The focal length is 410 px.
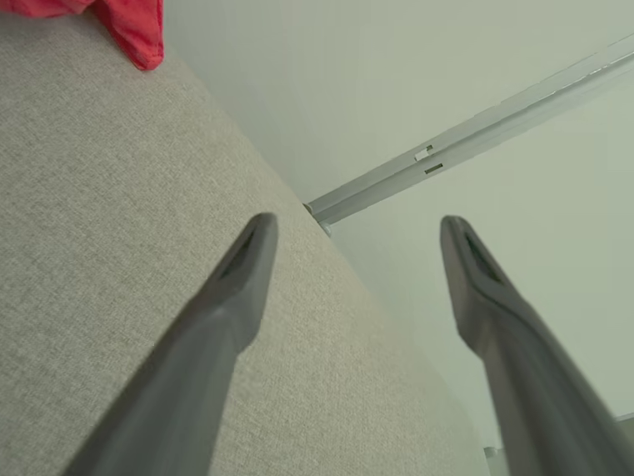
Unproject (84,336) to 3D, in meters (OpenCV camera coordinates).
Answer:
(-0.106, 0.045, 0.193)

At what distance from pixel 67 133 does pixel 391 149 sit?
567 mm

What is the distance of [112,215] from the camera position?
0.751 feet

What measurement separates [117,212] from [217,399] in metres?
0.188

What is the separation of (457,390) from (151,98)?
41.99 inches

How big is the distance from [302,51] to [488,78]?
30.1 cm

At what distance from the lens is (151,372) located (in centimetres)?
6.8

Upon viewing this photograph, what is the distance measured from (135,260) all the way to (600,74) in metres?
0.722

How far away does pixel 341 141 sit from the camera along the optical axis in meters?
0.712

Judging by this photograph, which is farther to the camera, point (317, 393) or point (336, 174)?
point (336, 174)

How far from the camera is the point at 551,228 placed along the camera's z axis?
2.576 feet

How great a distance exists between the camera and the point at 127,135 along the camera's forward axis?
26.3 centimetres

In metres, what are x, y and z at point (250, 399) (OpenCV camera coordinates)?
(-0.041, 0.100, 0.264)

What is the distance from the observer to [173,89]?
12.98 inches

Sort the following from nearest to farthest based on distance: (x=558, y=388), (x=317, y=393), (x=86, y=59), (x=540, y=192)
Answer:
(x=558, y=388) → (x=86, y=59) → (x=317, y=393) → (x=540, y=192)

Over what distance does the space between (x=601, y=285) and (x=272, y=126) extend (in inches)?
30.32

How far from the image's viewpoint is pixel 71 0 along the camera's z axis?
19.6cm

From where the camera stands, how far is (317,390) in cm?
32.4

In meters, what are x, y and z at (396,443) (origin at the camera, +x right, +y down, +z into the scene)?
(0.077, 0.198, 0.404)

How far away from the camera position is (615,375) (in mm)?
1011

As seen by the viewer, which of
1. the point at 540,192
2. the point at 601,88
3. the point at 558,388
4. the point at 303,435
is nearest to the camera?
the point at 558,388

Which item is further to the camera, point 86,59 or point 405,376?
point 405,376

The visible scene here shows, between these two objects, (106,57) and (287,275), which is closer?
(106,57)
